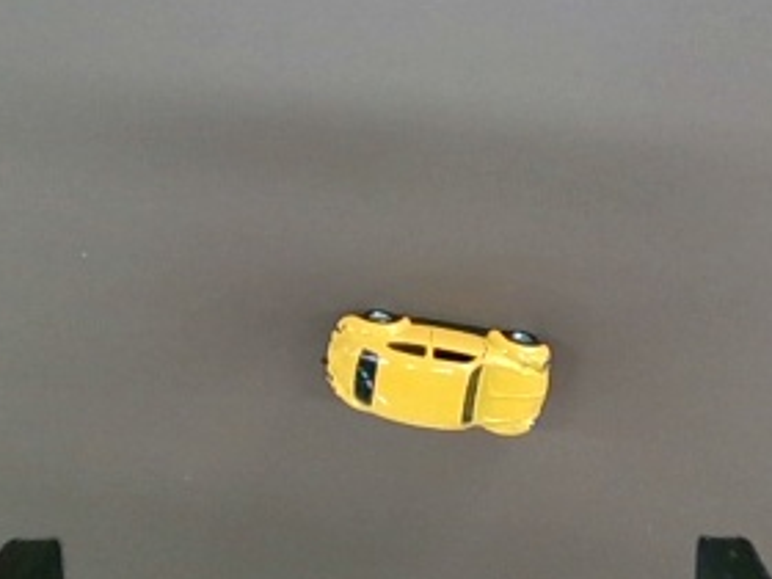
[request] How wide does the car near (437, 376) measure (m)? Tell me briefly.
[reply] The car near (437, 376) has a width of 0.049 m.
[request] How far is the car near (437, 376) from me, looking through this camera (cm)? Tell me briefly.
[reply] The depth of the car near (437, 376) is 48.7 cm.
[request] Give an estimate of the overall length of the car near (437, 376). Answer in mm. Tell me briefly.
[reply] The length of the car near (437, 376) is about 107 mm.
